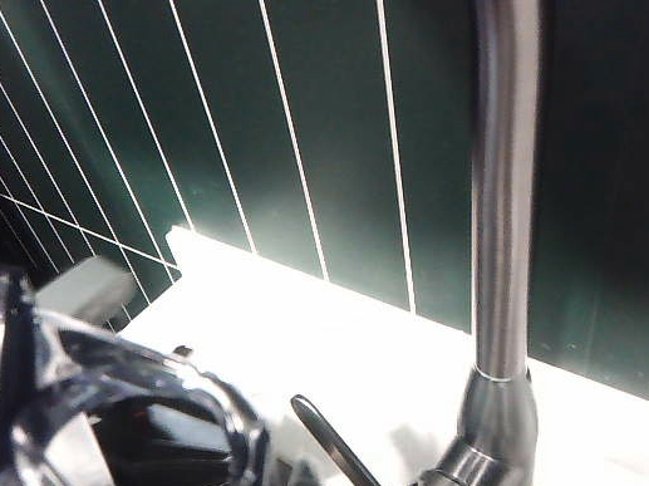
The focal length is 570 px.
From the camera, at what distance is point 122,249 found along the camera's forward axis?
0.656 metres

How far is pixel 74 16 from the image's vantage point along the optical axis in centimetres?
43.7

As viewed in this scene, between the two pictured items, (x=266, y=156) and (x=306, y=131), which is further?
(x=266, y=156)

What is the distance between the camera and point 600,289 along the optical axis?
0.299m

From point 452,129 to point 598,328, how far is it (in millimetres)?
138

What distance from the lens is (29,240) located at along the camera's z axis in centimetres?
83.5

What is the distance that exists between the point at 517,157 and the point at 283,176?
23.6 centimetres

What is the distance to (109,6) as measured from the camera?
40.4 cm

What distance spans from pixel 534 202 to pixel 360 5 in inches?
5.69

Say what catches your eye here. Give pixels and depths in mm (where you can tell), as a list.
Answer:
- faucet (501, 265): 214 mm
- mug (111, 432)

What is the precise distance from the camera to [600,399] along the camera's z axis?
0.338 metres

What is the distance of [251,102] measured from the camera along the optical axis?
1.225ft

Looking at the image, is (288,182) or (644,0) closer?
(644,0)

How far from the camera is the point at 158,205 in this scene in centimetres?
53.9

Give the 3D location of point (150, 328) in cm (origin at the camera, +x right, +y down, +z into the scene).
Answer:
(-16.1, 7.9, 52.7)

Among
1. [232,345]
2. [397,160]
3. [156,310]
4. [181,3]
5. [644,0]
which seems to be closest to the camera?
[644,0]

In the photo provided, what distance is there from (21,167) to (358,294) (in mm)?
481

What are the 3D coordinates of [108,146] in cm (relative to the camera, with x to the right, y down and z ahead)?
(-19.8, -8.9, 52.9)
